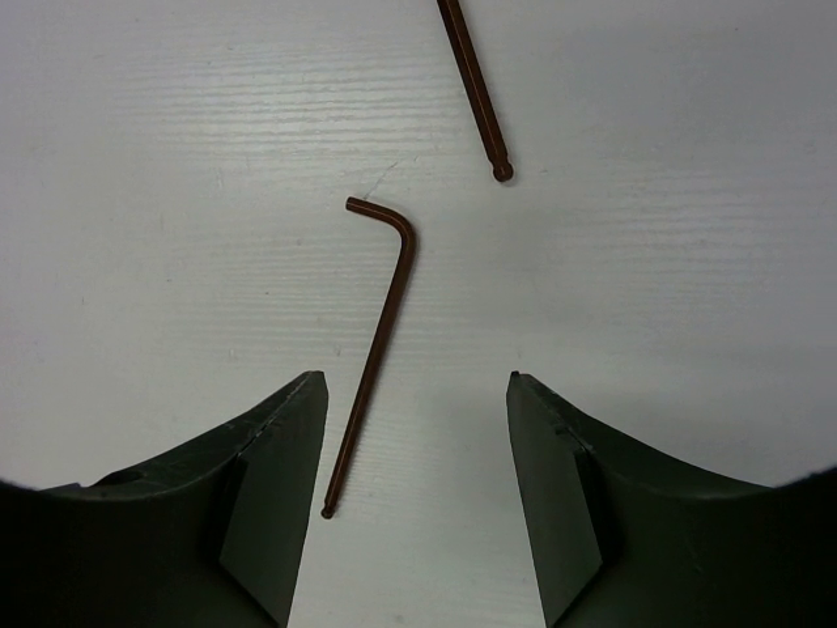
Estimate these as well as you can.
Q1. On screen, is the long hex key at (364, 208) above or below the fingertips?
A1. The long hex key at (364, 208) appears above the fingertips in the image.

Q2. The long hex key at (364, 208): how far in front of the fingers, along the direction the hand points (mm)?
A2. Close to 90 mm.

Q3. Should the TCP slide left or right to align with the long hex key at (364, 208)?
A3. Confirmed: left.

